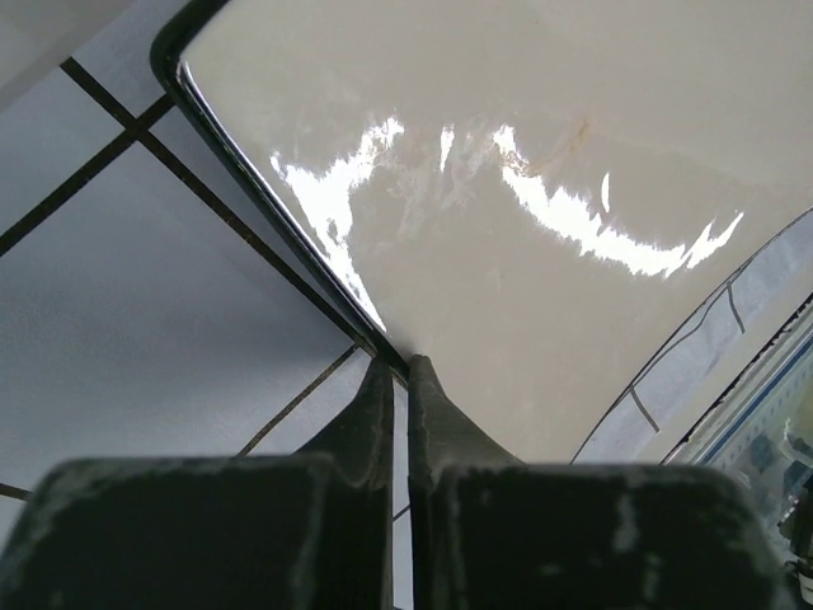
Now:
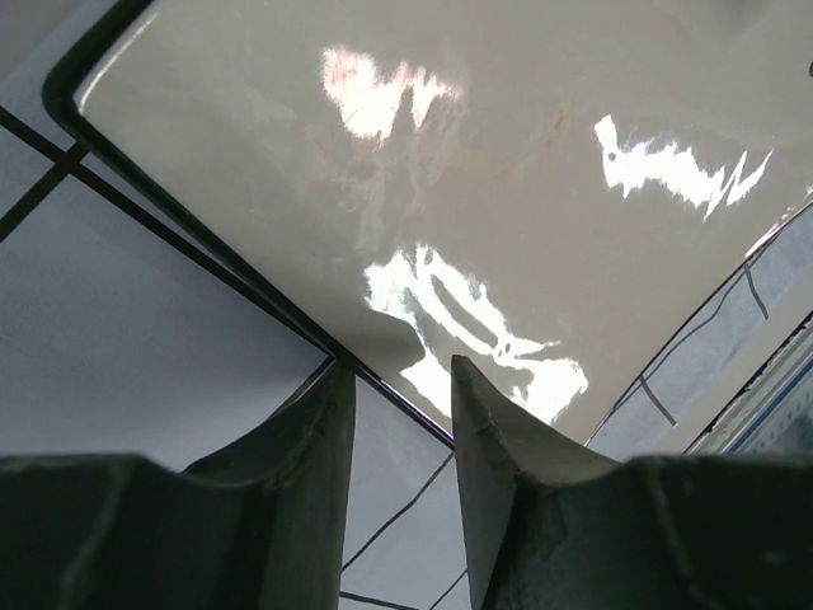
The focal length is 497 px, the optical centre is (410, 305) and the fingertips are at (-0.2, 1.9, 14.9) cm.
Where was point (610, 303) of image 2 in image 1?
[611, 308]
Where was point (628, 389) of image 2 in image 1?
[619, 396]
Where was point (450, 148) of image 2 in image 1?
[488, 144]
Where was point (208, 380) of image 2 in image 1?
[242, 359]
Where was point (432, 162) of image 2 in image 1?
[471, 156]
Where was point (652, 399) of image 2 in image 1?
[639, 406]
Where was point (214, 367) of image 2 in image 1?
[248, 346]
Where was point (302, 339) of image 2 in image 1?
[335, 326]
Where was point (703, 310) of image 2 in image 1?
[689, 322]
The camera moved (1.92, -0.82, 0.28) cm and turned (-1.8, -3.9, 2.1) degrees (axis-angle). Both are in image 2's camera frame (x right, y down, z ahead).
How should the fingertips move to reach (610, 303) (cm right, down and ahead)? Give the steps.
Match in image 1: (611, 308)
Lens distortion: small
With the camera's turn undone = (611, 308) rotated by (1.8, 3.9, -2.1) degrees = (651, 284)
Parallax in x = 651 − 610 = 41 px
Pixels from centre = 651 − 410 = 241 px
Depth = (focal length × move right − pixels from centre × move ahead) / parallax = (497 × 1.92 − 241 × 0.28) / 41 = (954.24 − 67.48) / 41 = 886.76 / 41 = 21.6 cm
Right of the camera = (x − centre x) × depth / focal length = (610 − 410) × 21.6 / 497 = 8.7 cm
Down from the camera = (y − centre y) × depth / focal length = (303 − 305) × 21.6 / 497 = -0.1 cm
Offset = (right, down, depth) − fingertips = (8.7, -0.1, 21.6) − (-0.2, 1.9, 14.9) = (8.9, -2.0, 6.7) cm
Would the fingertips close on that exact spot? no
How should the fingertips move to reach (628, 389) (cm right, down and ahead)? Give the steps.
Match in image 1: (619, 396)
Lens distortion: small
With the camera's turn undone = (619, 396) rotated by (1.8, 3.9, -2.1) degrees = (662, 374)
Parallax in x = 662 − 628 = 34 px
Pixels from centre = 662 − 410 = 252 px
Depth = (focal length × move right − pixels from centre × move ahead) / parallax = (497 × 1.92 − 252 × 0.28) / 34 = (954.24 − 70.56) / 34 = 883.68 / 34 = 26.0 cm
Right of the camera = (x − centre x) × depth / focal length = (628 − 410) × 26.0 / 497 = 11.4 cm
Down from the camera = (y − centre y) × depth / focal length = (389 − 305) × 26.0 / 497 = 4.4 cm
Offset = (right, down, depth) − fingertips = (11.4, 4.4, 26.0) − (-0.2, 1.9, 14.9) = (11.6, 2.5, 11.1) cm
Would the fingertips close on that exact spot? no
